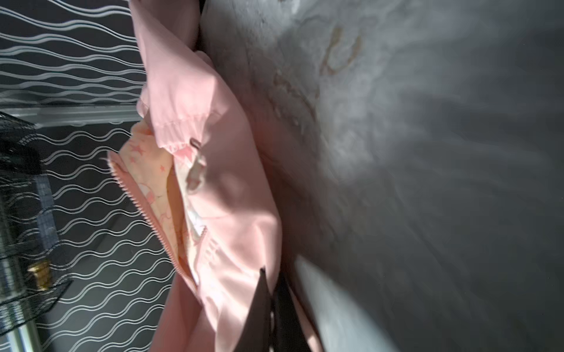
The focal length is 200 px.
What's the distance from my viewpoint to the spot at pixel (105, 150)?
Maybe 53.4 centimetres.
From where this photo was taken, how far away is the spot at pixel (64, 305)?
Roughly 49.0 centimetres.
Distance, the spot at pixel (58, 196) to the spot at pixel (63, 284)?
Around 20.7 centimetres, point to point.
